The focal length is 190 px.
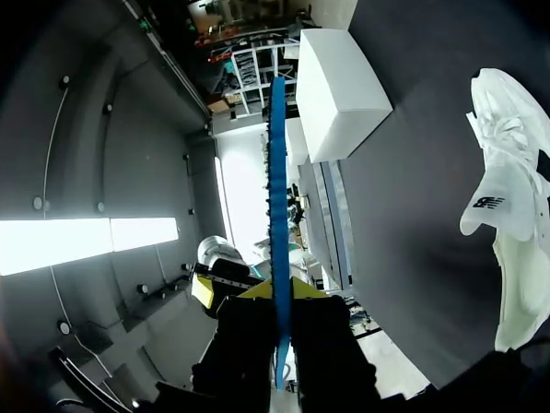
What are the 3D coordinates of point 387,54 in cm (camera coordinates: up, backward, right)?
(32.7, -26.5, 23.5)

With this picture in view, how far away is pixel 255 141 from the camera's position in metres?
4.77

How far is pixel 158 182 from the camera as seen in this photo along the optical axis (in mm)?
3417

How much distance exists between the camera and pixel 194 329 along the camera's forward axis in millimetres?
3397

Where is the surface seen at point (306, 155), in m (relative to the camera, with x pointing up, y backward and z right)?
(0.413, -1.509, 0.250)

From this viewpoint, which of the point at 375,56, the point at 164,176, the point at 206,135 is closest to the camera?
the point at 375,56

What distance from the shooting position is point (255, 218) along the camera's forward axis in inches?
187.19

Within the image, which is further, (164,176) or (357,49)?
(164,176)

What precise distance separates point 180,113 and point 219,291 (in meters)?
4.69

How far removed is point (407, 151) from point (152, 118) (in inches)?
172.28

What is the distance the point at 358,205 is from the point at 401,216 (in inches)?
10.94

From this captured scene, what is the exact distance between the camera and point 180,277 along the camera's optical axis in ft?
11.63

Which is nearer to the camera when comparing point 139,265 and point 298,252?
point 139,265

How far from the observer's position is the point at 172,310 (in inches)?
94.55

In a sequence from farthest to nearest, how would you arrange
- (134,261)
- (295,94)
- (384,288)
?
(295,94) > (134,261) > (384,288)

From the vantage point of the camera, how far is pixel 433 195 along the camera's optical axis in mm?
272

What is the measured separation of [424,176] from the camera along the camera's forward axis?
0.29m

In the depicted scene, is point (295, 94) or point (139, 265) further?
point (295, 94)

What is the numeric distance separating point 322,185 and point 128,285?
9.530ft

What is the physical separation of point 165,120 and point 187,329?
4.61m

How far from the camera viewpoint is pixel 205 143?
192.23 inches

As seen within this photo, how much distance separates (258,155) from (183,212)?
91.53 inches

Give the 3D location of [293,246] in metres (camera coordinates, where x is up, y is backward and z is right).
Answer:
(-0.923, -4.379, 0.420)
